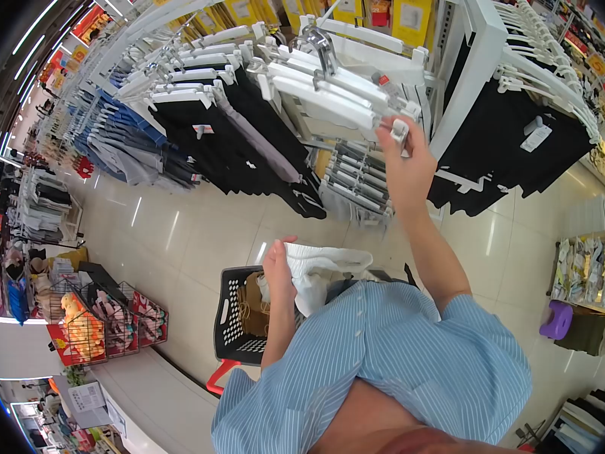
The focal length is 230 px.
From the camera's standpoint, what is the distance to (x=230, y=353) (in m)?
0.968

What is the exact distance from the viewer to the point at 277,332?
0.434 meters

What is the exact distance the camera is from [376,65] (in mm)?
389

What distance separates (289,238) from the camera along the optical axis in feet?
1.499

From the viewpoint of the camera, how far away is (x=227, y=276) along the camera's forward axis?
3.751ft

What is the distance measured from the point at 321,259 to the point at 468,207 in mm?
737

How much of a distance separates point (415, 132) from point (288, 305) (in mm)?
371

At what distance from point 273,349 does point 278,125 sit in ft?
1.888

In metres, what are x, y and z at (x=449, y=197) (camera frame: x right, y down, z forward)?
(0.582, -0.119, 0.784)

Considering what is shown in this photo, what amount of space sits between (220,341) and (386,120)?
44.48 inches

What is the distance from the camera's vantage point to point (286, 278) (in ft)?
1.413

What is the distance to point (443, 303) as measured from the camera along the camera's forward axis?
36.0cm

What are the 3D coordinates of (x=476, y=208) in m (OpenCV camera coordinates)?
(0.723, -0.076, 0.768)

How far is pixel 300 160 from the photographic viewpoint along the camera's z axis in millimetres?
812

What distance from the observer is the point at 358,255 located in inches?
22.84

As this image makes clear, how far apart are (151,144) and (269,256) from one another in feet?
3.420

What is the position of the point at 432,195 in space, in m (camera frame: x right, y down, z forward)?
(0.552, -0.136, 0.878)
